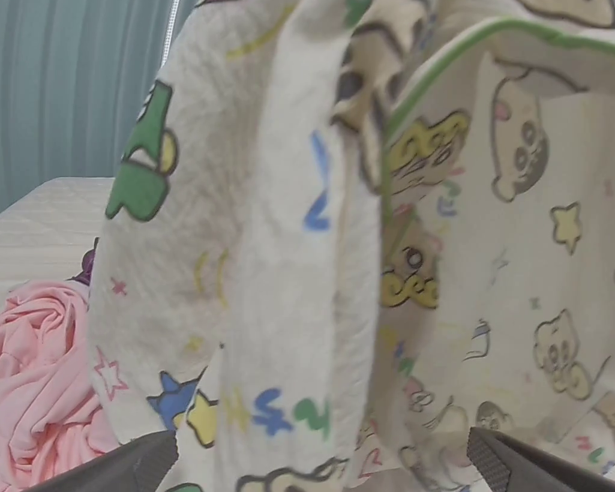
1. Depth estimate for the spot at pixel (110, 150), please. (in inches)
49.3 in
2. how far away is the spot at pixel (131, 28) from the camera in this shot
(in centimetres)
109.7 cm
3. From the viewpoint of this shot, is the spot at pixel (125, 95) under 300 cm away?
Yes
